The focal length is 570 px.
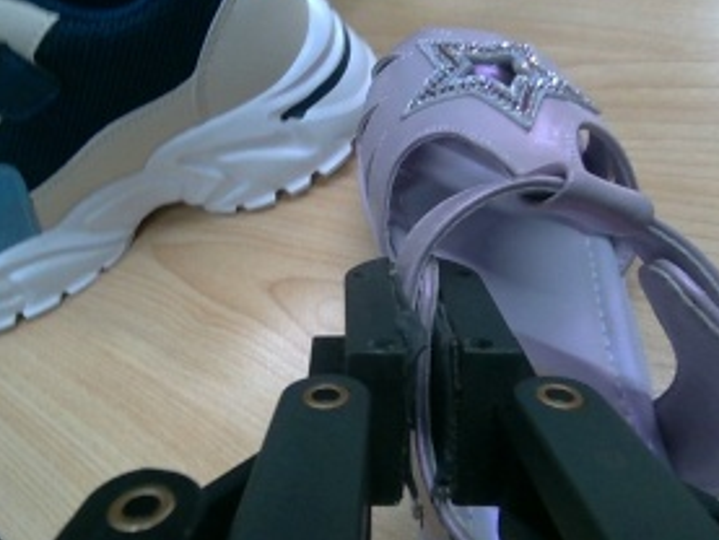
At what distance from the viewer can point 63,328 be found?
204 mm

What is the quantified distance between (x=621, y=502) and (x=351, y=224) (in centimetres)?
14.9

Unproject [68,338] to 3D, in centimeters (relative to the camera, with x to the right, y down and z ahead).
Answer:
(-10.4, 2.5, 20.1)

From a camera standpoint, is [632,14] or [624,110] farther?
[632,14]

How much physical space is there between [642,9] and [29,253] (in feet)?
0.802

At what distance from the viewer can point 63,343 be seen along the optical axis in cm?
20.1

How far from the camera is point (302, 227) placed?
20.0 centimetres

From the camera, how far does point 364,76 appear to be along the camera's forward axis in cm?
20.2

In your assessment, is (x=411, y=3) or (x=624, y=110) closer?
(x=624, y=110)

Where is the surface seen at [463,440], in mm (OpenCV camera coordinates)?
(14, 23, 75)

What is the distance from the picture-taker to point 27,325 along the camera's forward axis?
0.211m

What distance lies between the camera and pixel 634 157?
0.179 meters

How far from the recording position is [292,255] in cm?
19.4

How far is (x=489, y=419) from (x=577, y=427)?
1.4 centimetres

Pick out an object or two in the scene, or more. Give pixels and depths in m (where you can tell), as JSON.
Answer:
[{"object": "sneaker", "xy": [73, 131], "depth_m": 0.171}, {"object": "sandal", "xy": [538, 157]}]

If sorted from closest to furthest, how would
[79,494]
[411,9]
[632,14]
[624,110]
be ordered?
[79,494] < [624,110] < [632,14] < [411,9]

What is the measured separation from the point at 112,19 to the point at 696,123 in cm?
17.9

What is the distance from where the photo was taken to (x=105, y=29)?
0.155 meters
